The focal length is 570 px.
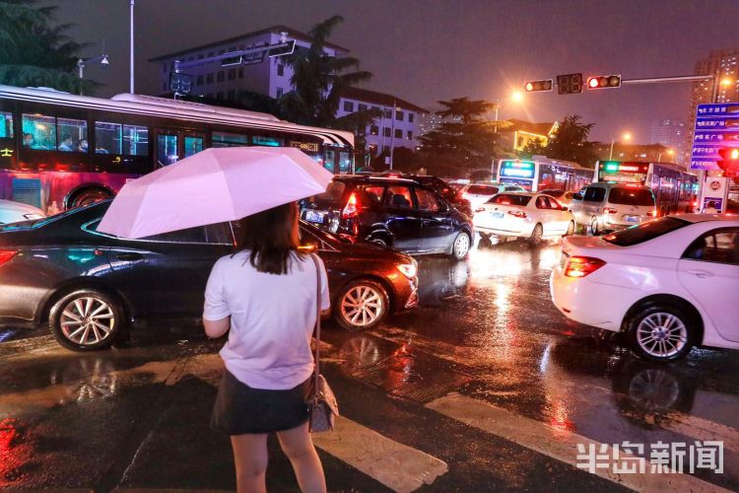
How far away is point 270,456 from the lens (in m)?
3.96

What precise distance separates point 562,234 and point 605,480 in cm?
1496

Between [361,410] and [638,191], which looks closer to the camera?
[361,410]

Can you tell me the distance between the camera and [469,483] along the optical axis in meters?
3.69

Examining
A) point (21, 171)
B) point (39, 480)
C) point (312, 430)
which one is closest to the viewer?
point (312, 430)

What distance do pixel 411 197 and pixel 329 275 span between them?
5.50 metres

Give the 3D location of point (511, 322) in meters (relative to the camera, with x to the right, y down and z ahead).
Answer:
(1.97, 1.06, 7.91)

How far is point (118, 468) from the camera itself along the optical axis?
371 cm

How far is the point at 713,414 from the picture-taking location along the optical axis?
16.7ft

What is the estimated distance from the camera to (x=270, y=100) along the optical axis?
39875mm

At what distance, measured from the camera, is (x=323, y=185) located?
267cm

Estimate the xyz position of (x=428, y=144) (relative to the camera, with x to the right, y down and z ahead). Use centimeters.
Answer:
(560, -974, 5462)

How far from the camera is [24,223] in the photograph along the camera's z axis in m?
6.32

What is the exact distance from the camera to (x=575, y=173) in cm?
3888

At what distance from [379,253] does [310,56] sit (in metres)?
31.0

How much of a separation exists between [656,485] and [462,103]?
5121 cm

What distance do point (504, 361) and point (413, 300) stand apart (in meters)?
1.61

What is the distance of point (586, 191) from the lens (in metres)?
21.5

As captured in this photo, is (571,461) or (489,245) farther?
(489,245)

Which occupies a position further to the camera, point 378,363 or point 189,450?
point 378,363

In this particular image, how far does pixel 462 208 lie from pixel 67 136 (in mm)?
14964

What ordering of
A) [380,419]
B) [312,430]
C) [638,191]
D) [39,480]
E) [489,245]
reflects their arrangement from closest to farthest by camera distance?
[312,430], [39,480], [380,419], [489,245], [638,191]

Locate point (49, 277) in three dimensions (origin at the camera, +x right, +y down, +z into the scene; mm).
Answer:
(-3222, 313, 5762)
